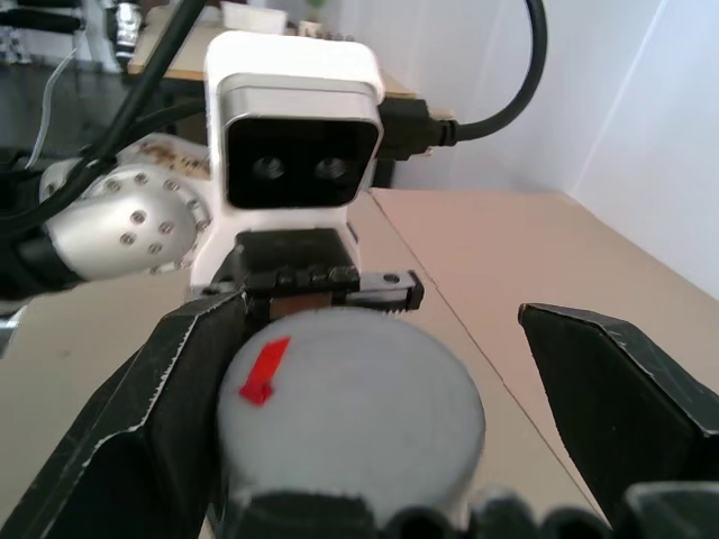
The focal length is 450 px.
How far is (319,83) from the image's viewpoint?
0.115 metres

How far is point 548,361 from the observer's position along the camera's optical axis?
0.090 meters

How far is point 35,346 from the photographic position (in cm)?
33.8

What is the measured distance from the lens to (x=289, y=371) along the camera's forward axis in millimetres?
79

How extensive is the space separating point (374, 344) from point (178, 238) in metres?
0.149

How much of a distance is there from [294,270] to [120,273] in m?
0.120

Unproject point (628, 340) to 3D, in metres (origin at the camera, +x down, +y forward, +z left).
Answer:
(0.012, 0.071, -0.044)

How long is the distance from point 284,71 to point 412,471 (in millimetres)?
97

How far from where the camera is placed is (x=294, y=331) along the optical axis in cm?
8.8

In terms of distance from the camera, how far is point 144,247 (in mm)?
202

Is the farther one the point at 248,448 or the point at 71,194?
the point at 71,194

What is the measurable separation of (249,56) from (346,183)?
0.046 metres

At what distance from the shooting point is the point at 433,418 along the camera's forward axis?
0.076 metres

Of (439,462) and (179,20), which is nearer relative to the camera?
(439,462)

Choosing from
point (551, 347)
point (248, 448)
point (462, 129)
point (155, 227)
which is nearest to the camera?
point (248, 448)

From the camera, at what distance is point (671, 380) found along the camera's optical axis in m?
0.063

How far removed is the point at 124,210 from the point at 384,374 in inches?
6.28

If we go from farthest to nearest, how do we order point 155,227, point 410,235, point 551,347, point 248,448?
point 410,235 → point 155,227 → point 551,347 → point 248,448

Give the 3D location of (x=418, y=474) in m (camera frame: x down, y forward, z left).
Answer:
(0.031, 0.066, -0.010)

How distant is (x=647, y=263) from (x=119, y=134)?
0.731m

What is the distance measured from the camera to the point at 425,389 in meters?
0.081

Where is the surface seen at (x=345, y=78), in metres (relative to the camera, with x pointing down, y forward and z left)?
(-0.051, 0.119, 0.002)

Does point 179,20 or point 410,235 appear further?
point 410,235
